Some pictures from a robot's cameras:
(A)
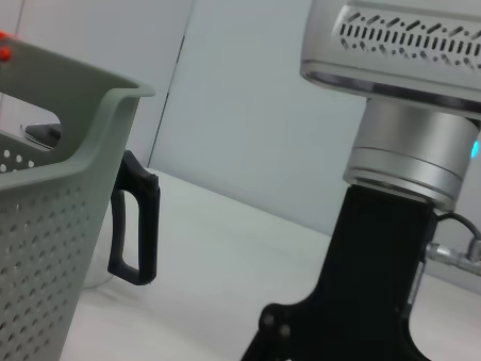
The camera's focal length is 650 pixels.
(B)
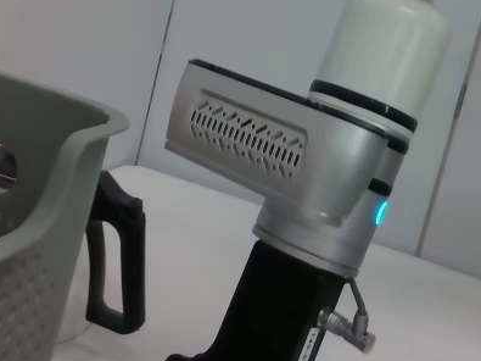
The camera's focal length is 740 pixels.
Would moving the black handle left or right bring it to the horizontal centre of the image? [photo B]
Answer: right
